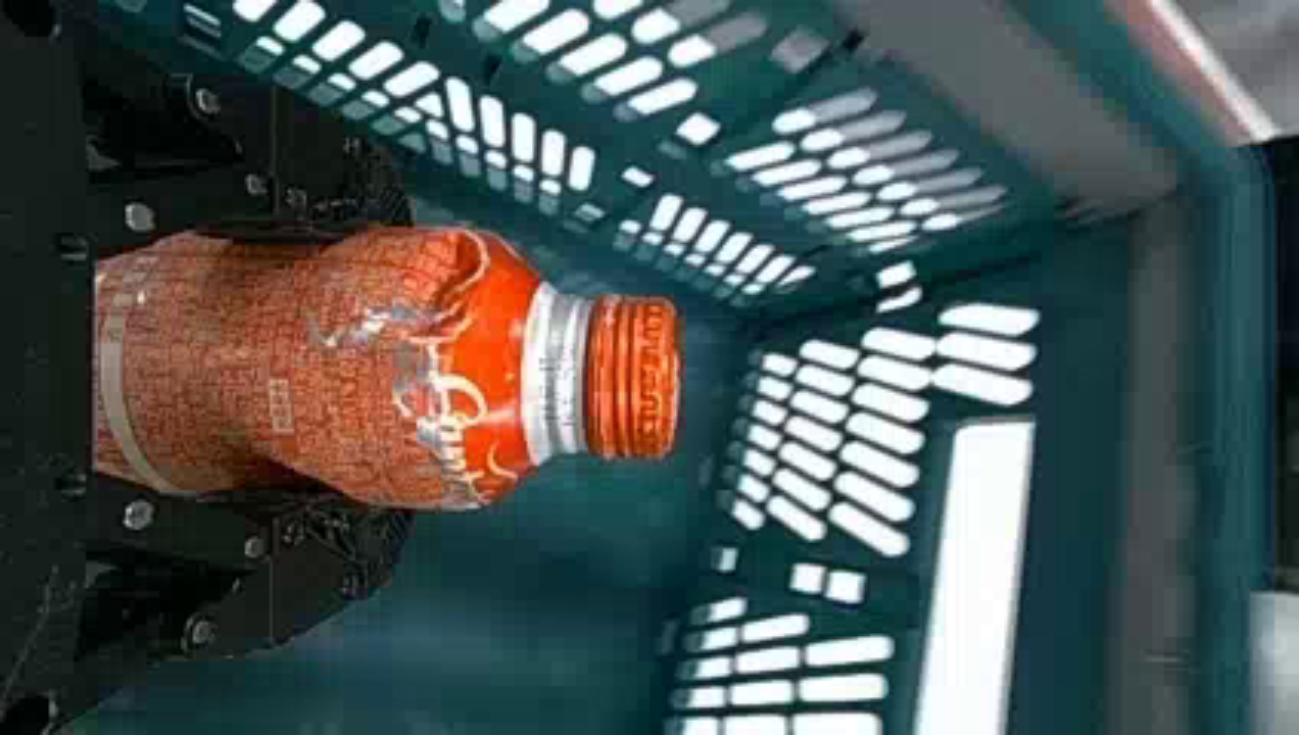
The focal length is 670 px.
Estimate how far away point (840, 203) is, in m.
0.263
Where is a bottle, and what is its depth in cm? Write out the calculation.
Location: (307, 369)
Opposite edges: (387, 228), (387, 506)
Size in pixels = 506 − 228 = 278 px
True size ≈ 6.1 cm
Distance from the camera = focal length × true size ÷ size in pixels = 670 × 6.1 ÷ 278 = 14.7 cm
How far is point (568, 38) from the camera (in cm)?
21.3
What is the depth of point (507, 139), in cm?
27.8
